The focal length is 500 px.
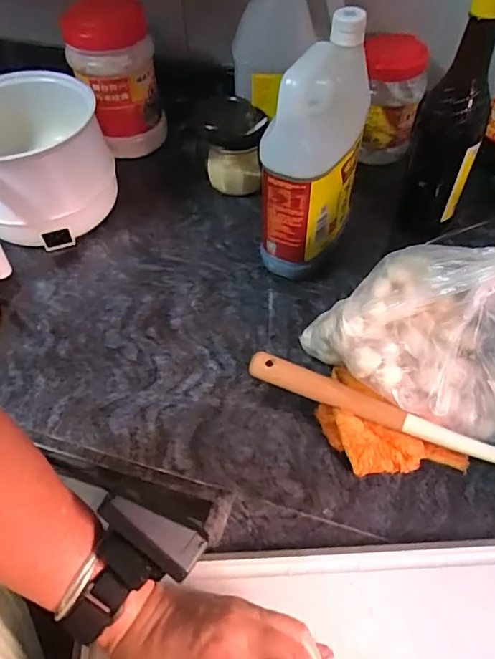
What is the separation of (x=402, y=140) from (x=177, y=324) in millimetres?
374

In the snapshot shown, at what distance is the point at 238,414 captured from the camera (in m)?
0.46

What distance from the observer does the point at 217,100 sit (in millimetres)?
620

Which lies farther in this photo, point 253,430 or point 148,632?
point 253,430

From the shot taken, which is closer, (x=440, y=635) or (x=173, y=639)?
(x=173, y=639)

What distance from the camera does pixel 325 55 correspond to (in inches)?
16.61

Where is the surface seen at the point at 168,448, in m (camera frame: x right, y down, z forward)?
(-0.071, 0.106, 0.444)

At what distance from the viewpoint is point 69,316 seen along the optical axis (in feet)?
1.75

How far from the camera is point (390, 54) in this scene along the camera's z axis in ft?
1.89

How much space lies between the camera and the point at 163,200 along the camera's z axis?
65.2 centimetres

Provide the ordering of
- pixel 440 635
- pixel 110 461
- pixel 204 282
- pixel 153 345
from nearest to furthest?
1. pixel 440 635
2. pixel 110 461
3. pixel 153 345
4. pixel 204 282

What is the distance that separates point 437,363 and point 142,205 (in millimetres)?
420

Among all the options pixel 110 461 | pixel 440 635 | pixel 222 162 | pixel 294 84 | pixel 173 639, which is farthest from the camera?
pixel 222 162

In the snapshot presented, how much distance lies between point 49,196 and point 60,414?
0.780 ft

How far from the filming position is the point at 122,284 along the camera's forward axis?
1.835 feet

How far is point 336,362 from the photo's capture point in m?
0.47

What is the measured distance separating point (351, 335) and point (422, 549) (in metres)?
0.17

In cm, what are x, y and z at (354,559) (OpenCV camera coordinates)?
(8.0, 17.2, 37.3)

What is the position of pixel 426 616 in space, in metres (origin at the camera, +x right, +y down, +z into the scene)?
(0.126, 0.202, 0.350)

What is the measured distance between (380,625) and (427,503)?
103 mm

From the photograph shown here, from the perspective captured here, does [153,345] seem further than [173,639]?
Yes

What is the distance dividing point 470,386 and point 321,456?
0.14m

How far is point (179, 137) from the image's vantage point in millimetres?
679
